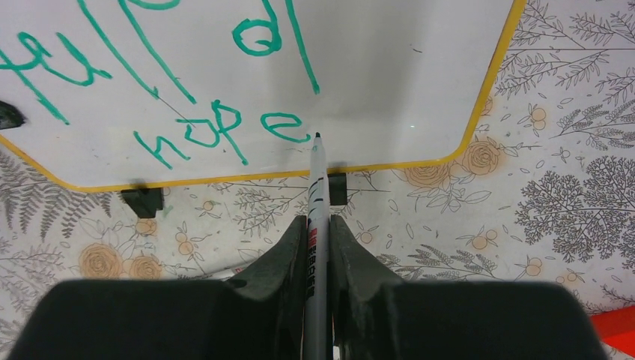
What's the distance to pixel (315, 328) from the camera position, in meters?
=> 0.097 meters.
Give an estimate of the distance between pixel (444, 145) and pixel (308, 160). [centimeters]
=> 9.2 centimeters.
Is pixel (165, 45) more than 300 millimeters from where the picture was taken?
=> Nope.
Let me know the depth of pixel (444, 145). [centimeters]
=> 21.4 centimeters.
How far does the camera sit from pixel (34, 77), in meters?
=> 0.168 meters.
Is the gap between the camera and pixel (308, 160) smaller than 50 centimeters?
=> Yep.
